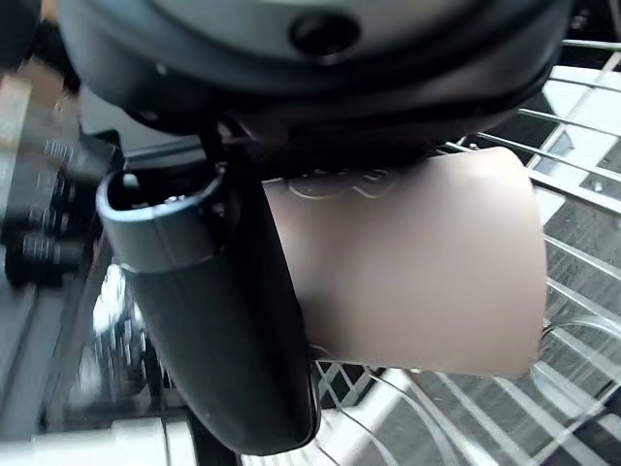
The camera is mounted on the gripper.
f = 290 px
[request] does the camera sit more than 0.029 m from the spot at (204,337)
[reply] yep
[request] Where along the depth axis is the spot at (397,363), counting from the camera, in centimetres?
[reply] approximately 9.2 cm
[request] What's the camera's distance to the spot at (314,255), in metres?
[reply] approximately 0.086 m
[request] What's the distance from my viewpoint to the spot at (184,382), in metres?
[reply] approximately 0.074 m
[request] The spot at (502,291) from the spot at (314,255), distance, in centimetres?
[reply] approximately 5.3 cm
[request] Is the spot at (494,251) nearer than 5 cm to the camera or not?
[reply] nope
